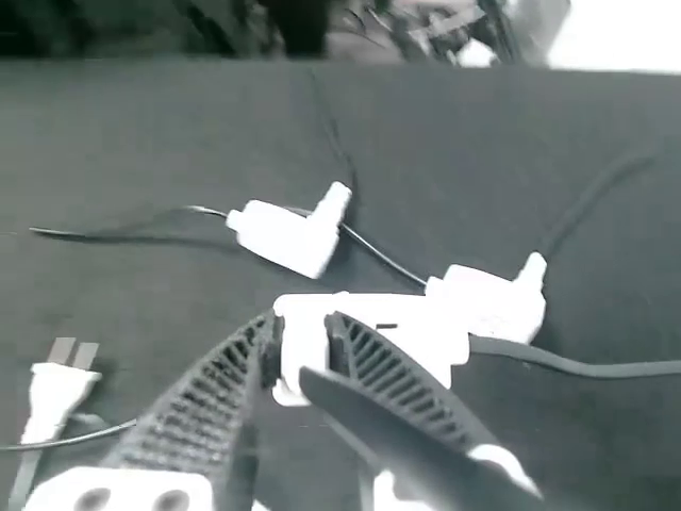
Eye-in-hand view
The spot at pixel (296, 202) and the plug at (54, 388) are 0.16 meters apart.
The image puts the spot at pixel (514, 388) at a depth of 0.25 meters.
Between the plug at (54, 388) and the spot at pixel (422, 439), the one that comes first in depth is the spot at pixel (422, 439).
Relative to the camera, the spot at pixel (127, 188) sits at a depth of 0.31 meters.
